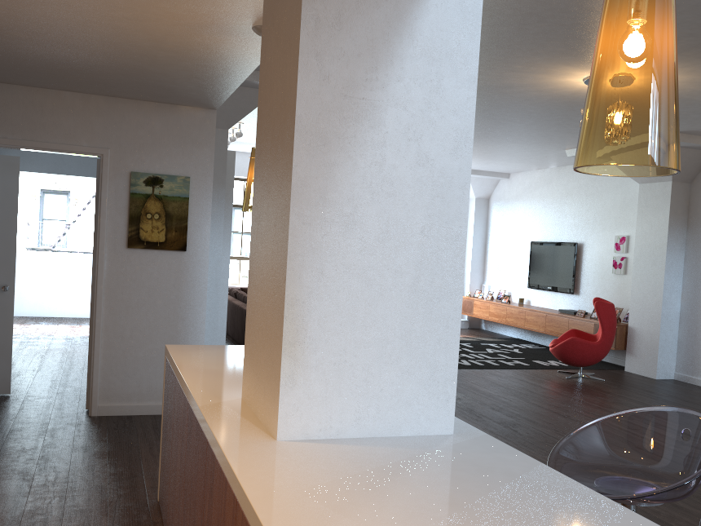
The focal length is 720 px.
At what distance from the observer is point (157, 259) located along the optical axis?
5866 mm

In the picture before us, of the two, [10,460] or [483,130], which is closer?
[10,460]

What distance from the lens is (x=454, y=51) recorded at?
2331 mm

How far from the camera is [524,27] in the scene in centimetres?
482

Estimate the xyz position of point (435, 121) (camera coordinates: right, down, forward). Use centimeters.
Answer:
(27, -45, 232)

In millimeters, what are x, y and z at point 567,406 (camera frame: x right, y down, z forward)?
(2171, 1434, 7122)

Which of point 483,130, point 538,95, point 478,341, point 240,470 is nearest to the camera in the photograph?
point 240,470

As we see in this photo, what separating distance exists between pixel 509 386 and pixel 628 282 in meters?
3.21

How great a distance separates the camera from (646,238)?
31.0 feet

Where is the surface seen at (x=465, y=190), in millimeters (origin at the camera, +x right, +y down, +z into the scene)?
(379, -238, 2366)

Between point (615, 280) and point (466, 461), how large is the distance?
9.06 metres

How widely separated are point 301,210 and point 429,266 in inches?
18.1

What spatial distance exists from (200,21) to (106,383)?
331cm

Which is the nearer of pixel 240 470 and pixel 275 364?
pixel 240 470

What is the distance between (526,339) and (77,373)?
779cm

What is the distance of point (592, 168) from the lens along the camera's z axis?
111cm

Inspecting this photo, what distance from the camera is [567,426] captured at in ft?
20.5

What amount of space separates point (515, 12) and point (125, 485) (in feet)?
12.2

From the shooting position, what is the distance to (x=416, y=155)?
90.8 inches

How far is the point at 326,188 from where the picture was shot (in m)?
2.21

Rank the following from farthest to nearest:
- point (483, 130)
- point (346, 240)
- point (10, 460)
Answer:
1. point (483, 130)
2. point (10, 460)
3. point (346, 240)

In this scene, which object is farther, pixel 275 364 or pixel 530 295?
pixel 530 295

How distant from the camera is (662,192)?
9220mm
